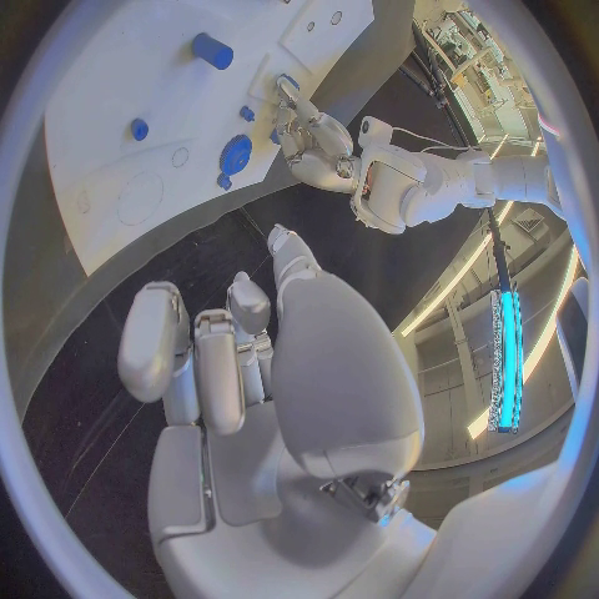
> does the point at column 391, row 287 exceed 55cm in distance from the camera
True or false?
true
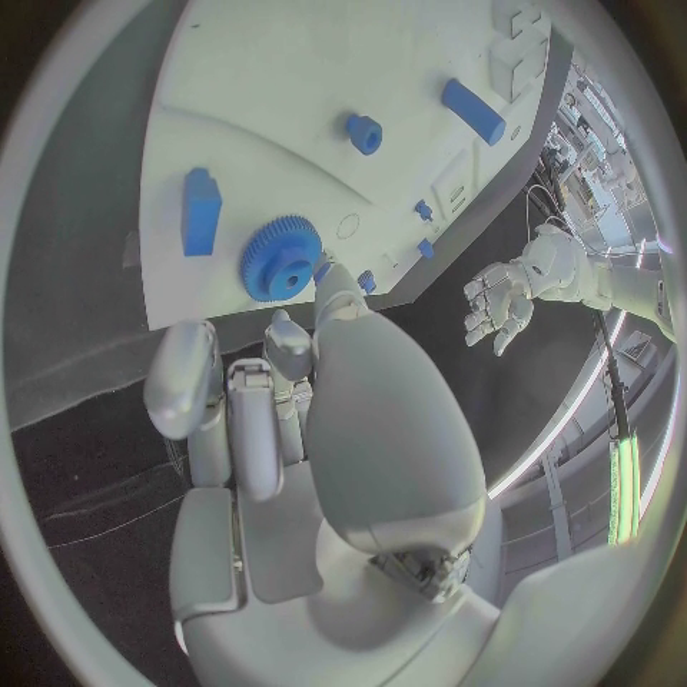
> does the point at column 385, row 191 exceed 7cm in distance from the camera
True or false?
true
